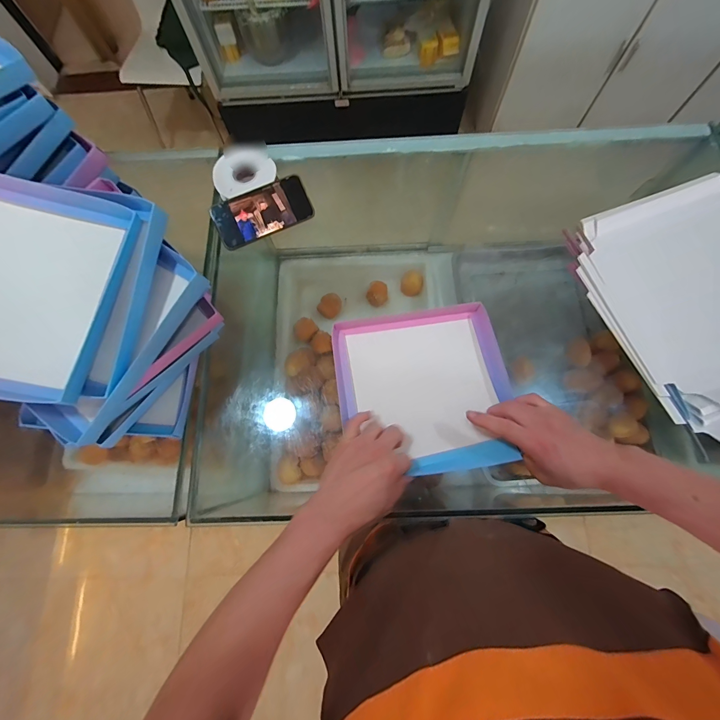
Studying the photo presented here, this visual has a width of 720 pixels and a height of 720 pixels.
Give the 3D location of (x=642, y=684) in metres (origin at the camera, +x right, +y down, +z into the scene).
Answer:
(0.154, 0.177, 0.184)

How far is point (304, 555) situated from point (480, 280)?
776 millimetres

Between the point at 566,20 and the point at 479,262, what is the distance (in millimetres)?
1179

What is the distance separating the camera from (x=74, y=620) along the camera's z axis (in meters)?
1.349

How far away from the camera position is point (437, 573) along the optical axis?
1.012ft

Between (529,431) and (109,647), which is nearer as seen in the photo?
(529,431)

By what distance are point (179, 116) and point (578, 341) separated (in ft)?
7.865

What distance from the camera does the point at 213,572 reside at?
4.404ft

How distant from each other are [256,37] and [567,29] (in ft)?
4.124

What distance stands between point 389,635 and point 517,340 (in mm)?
770

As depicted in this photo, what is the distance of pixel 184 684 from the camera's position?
286 millimetres

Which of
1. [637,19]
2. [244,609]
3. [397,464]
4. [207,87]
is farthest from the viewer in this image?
[207,87]

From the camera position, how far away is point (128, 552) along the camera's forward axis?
54.68 inches

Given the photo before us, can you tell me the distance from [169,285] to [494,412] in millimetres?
436

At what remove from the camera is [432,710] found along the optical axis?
200 millimetres

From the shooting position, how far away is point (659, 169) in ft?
2.323

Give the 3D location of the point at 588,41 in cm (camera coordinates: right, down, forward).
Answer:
(90.2, -126.0, 133.6)

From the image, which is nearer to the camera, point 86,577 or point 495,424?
point 495,424

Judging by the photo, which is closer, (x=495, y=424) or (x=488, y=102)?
(x=495, y=424)

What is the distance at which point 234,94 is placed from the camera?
156.1 cm

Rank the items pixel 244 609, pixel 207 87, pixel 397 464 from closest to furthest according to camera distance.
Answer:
1. pixel 244 609
2. pixel 397 464
3. pixel 207 87

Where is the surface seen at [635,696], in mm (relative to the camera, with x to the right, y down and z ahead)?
(146, 178, 179)

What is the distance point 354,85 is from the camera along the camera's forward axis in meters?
1.527
